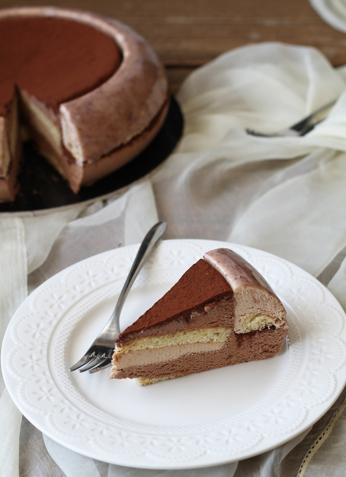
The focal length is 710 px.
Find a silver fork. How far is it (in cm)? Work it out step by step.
Pixel: (112, 326)
Opposite edges: (89, 372), (161, 221)
Size in pixels = sqrt((161 - 89)**2 + (372 - 221)**2) = 167 px
Physical size ~ 10.2 cm
Depth = focal length * physical size / size in pixels = 710 * 10.2 / 167 = 43.4 cm
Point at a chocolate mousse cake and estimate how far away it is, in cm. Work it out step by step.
Pixel: (203, 323)
Opposite edges: (110, 370), (272, 291)
Size in pixels = sqrt((272 - 110)**2 + (370 - 291)**2) = 180 px
Physical size ~ 10.6 cm
Depth = focal length * physical size / size in pixels = 710 * 10.6 / 180 = 41.8 cm
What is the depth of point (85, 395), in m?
0.404
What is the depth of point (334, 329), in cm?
42.2
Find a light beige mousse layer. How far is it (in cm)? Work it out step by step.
Pixel: (167, 347)
Opposite edges: (112, 360), (230, 332)
Size in pixels = sqrt((230 - 112)**2 + (360 - 332)**2) = 121 px
Physical size ~ 7.2 cm
Depth = focal length * physical size / size in pixels = 710 * 7.2 / 121 = 42.2 cm
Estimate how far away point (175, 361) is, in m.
0.427
